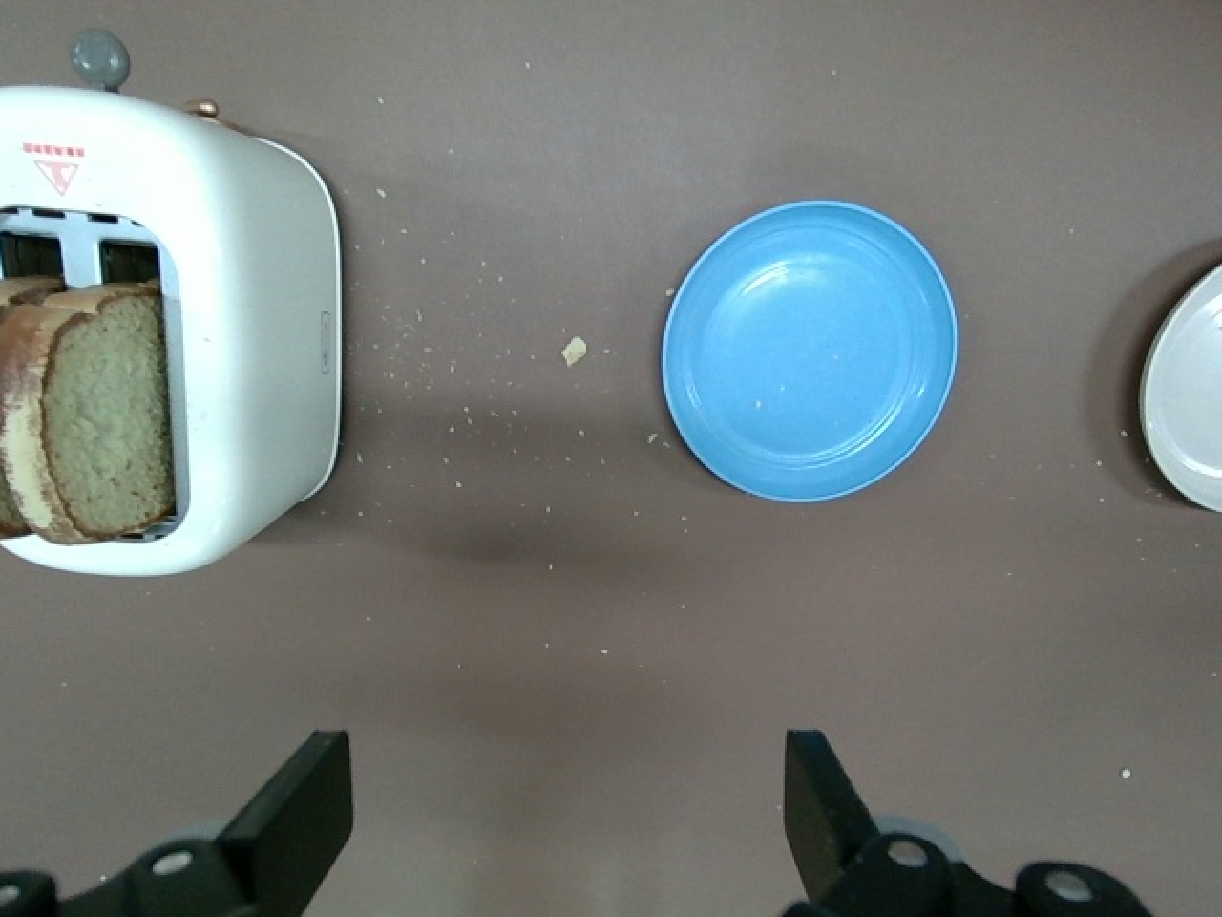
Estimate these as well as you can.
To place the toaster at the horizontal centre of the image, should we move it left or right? right
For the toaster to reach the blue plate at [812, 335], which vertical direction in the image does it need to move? down
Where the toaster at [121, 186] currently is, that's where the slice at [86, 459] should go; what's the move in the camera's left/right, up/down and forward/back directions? 5 millimeters right; 117 millimeters up; 13 millimeters forward
